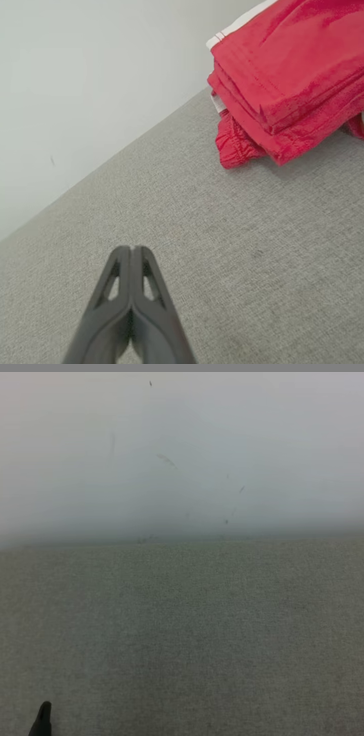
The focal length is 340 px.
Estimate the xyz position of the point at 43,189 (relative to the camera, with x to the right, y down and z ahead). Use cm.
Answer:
(-26.9, 1.5, 63.9)

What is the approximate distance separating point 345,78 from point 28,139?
542 millimetres

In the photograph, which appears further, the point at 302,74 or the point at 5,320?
the point at 5,320

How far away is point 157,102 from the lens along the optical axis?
24.91 inches

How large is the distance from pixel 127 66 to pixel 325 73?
0.452m

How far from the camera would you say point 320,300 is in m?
0.167

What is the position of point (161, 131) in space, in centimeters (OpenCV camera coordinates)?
(-2.4, -5.7, 40.3)

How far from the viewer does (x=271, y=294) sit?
0.585 ft

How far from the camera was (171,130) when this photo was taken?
388mm

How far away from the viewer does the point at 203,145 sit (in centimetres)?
31.8

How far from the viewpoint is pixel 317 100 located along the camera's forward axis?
0.647ft

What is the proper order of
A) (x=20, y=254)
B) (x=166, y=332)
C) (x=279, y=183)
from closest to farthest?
(x=166, y=332)
(x=279, y=183)
(x=20, y=254)

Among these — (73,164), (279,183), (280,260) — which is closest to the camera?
(280,260)

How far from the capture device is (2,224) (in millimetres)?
645

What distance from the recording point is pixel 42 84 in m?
0.565

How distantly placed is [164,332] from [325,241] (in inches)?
5.59

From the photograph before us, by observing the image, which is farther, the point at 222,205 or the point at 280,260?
the point at 222,205

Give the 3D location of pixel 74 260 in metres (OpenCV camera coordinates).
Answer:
(-0.092, 0.067, 0.280)

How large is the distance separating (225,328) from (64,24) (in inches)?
20.93

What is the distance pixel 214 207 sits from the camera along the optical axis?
0.245 metres

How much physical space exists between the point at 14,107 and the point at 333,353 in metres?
0.584

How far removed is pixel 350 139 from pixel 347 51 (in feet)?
0.188
